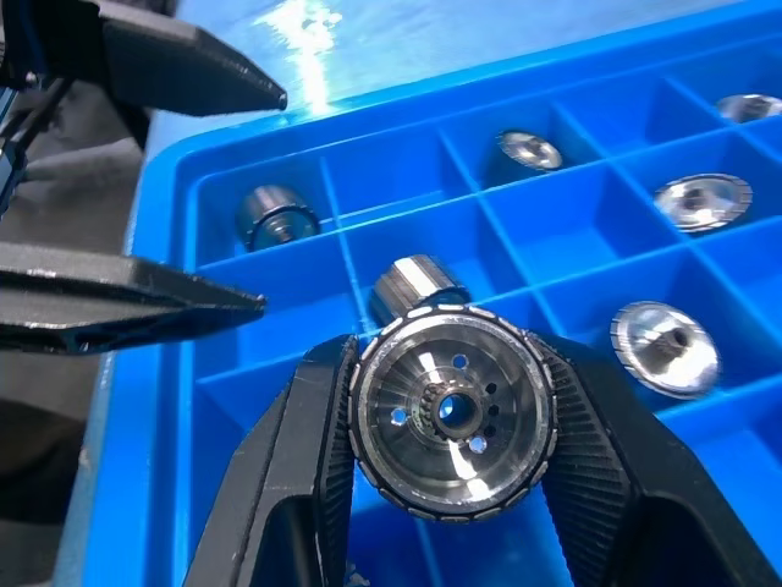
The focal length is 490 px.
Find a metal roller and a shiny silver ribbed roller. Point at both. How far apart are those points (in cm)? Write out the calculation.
Metal roller: at (455, 410), depth ≈ 8.3 cm
Shiny silver ribbed roller: at (417, 281), depth ≈ 16.8 cm
Difference in the image plane ≈ 2.4 cm
Depth difference = 16.8 − 8.3 = 8.5 cm
Distance = √(difference in the image plane² + depth difference²) = √(2.4² + 8.5²) = 8.8 cm
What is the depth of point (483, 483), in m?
0.079
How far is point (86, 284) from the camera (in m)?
0.088
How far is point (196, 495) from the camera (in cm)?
11.8
